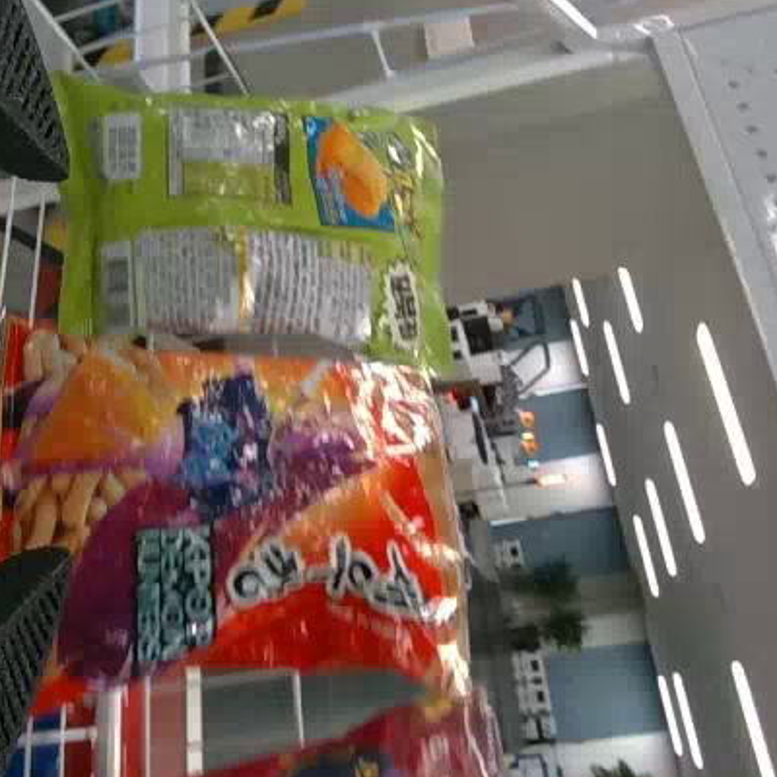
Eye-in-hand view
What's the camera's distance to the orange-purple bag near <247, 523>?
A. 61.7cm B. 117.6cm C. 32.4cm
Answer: C.
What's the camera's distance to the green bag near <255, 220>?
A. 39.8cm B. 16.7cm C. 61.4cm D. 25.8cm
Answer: A.
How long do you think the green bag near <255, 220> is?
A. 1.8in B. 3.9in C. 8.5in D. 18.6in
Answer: C.
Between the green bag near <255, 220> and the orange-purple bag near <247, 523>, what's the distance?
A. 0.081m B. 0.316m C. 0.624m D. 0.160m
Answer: D.
